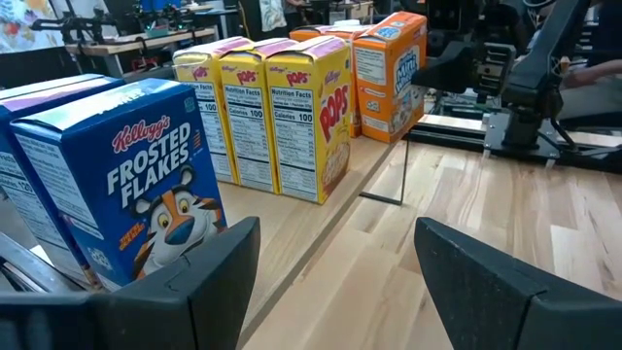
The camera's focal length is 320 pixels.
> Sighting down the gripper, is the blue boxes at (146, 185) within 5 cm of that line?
no
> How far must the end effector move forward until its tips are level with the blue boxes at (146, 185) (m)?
The fingertips would draw level with the blue boxes at (146, 185) after a forward move of 0.049 m.
